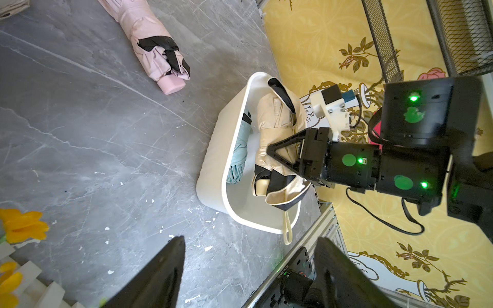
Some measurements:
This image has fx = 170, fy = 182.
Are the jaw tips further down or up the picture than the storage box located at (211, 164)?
down
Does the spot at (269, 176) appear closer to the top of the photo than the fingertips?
yes
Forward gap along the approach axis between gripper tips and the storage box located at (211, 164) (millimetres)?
193 mm
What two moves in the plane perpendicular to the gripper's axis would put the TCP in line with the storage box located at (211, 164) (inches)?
2.5 in to the left and 2.7 in down
